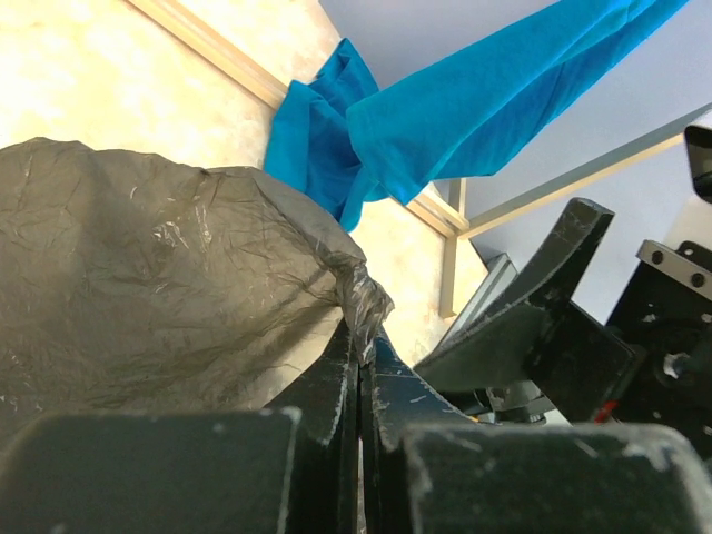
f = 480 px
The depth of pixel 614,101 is 62.3 cm.
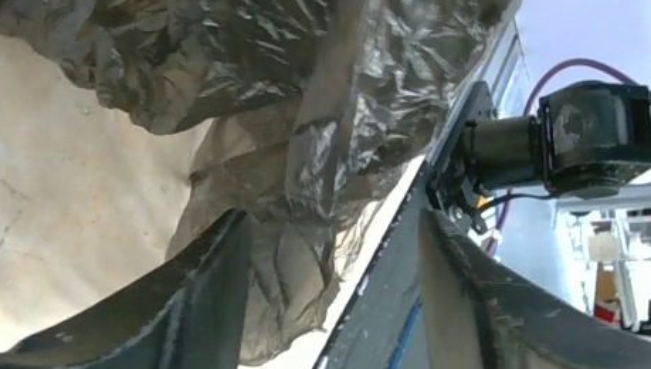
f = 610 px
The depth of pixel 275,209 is 14.7 cm.
